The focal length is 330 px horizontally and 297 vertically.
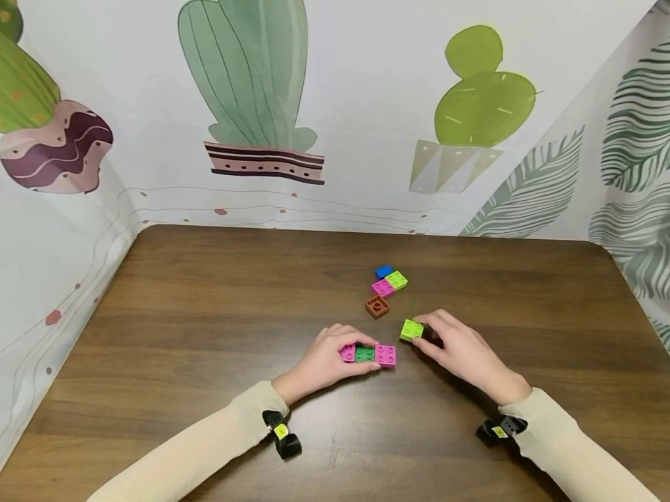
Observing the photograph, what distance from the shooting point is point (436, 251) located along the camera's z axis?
2.276 ft

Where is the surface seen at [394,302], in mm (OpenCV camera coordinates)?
(111, 107, 610)

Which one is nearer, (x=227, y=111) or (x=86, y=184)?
(x=227, y=111)

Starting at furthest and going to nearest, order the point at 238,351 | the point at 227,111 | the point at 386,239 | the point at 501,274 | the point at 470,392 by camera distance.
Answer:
the point at 386,239
the point at 501,274
the point at 238,351
the point at 470,392
the point at 227,111

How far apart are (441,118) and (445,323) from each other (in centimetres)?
32.2

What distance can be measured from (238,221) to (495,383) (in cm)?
56.9

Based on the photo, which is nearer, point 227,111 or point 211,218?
point 227,111

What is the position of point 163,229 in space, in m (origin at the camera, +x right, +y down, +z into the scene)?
(-0.376, -0.053, 0.725)

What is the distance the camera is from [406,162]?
513 millimetres

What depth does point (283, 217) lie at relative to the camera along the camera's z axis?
0.685 metres

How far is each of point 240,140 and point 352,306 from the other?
363 millimetres

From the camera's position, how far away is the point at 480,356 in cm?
44.8

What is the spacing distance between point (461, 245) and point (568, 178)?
233 mm

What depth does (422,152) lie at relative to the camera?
1.612 ft

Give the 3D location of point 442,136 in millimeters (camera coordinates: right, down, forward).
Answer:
(152, -179, 460)

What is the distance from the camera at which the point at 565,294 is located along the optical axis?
2.007ft

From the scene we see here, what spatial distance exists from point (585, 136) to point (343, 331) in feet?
1.557

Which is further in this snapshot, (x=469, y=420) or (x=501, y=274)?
(x=501, y=274)

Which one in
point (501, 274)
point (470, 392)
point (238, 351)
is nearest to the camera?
point (470, 392)

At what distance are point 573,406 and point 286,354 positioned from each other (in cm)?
44.9

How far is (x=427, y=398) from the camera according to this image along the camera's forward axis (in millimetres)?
501

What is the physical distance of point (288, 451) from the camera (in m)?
0.435

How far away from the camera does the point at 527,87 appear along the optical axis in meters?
0.387
